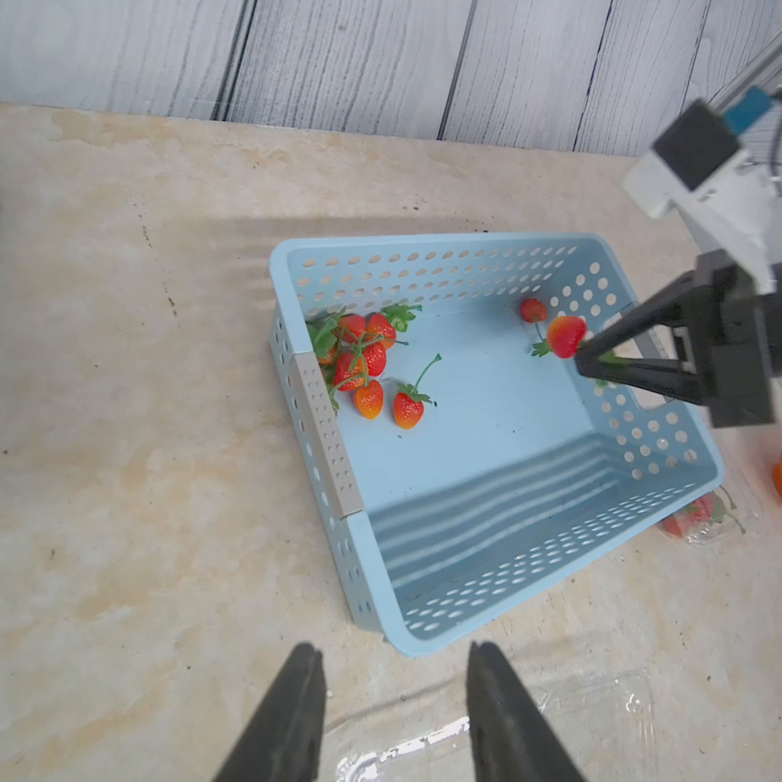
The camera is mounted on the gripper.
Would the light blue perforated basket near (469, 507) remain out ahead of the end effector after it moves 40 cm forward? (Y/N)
N
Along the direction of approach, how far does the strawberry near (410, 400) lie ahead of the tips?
21.7 cm
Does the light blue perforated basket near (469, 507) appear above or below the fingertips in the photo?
above
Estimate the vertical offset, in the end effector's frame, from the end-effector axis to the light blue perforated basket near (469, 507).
12.7 cm down
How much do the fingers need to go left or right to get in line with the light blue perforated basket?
6.5 cm right
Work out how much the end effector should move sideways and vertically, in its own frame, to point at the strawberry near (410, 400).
2.3 cm right and 5.9 cm down
